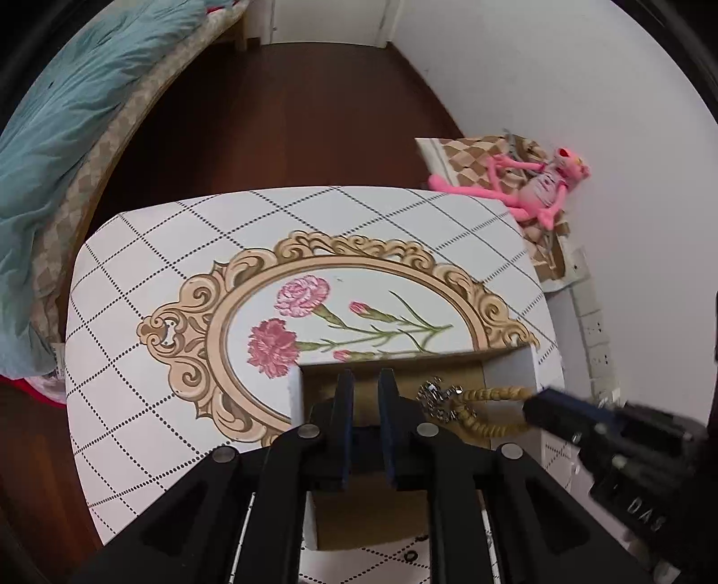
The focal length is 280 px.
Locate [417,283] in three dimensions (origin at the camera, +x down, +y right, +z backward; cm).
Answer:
(-2.1, 5.5, -26.2)

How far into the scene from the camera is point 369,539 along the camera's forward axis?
175 millimetres

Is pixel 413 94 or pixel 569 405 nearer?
pixel 569 405

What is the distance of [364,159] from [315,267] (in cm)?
83.9

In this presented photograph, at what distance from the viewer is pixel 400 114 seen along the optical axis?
1073mm

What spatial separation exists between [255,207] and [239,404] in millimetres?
190

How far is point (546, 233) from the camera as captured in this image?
0.636 m

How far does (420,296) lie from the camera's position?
10.18 inches

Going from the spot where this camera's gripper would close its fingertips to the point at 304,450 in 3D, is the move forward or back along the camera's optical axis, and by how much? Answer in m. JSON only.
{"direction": "back", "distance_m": 0.058}

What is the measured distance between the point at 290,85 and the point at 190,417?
1.485m

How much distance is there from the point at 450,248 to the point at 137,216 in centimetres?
36.1

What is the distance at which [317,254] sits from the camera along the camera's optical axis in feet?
0.829

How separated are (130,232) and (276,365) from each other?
22.8cm

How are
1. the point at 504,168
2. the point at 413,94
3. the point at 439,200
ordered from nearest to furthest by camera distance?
the point at 439,200 → the point at 504,168 → the point at 413,94

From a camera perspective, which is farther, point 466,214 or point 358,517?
point 466,214

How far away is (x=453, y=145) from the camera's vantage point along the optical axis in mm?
670

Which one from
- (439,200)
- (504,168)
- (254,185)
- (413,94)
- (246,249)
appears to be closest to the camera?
(246,249)

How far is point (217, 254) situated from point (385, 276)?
0.533ft

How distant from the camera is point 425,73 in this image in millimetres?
1100

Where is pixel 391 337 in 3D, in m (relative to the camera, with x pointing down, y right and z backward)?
(0.028, 0.027, -0.240)

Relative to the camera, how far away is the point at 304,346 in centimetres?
22.4

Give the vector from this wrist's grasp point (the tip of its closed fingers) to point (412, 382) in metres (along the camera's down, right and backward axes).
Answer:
(0.031, 0.045, -0.097)

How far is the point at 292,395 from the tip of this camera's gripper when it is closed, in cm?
4.2

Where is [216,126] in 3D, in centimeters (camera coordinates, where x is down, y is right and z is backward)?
(-73.9, -59.5, -85.1)

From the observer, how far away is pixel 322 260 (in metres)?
0.251

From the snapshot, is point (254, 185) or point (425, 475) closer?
point (425, 475)

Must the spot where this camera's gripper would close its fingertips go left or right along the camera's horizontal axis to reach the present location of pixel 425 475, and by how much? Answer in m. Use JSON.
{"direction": "right", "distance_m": 0.019}
